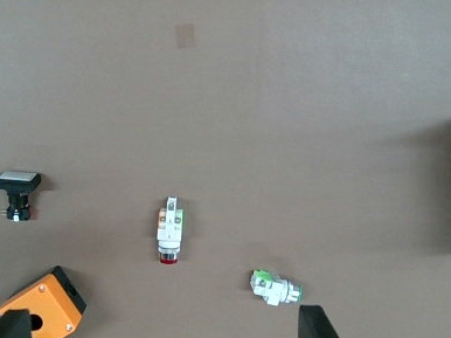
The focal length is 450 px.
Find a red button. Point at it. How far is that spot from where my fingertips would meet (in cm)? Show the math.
Where the fingertips would meet: at (168, 317), depth ≈ 16.4 cm
Red button: at (171, 230), depth ≈ 56.3 cm
Forward = object depth - fingertip depth = 56.3 - 16.4 = 39.9 cm
Right of the fingertips ≈ -2.1 cm
Down from the fingertips ≈ 4.3 cm
Total distance = sqrt(forward^2 + right^2 + down^2) = sqrt(39.9^2 + (-2.1)^2 + 4.3^2) = 40.2 cm
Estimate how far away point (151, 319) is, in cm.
61.3
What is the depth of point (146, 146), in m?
0.588
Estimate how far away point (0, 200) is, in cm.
59.3
